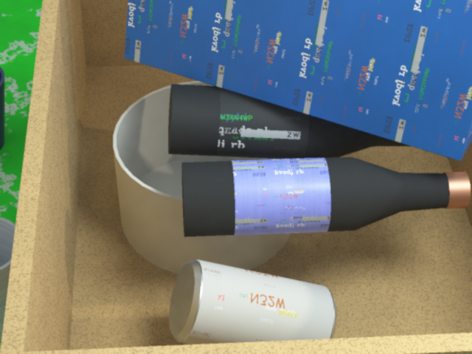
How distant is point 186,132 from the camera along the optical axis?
2.790 ft

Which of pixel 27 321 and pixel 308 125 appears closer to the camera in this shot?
pixel 27 321

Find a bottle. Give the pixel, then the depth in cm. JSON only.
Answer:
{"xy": [254, 128], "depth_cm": 85.5}

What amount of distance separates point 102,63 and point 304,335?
1.556 feet

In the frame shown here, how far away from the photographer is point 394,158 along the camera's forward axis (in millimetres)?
1050

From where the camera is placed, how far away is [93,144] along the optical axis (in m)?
1.055

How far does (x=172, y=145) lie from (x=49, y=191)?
14.7cm

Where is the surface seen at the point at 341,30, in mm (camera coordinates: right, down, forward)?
(81, -113, 794)

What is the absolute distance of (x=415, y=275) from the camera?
93.1 cm

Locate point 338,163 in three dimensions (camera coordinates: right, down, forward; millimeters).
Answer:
(82, -11, 818)

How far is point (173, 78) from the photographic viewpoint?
1142mm

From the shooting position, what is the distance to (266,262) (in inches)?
36.93

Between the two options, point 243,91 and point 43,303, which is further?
point 243,91

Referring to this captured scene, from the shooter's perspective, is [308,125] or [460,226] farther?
[460,226]

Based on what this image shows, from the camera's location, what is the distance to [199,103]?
85.2 centimetres

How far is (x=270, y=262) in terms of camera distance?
93.9cm

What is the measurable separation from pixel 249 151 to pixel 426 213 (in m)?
0.220

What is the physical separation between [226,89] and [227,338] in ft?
0.693
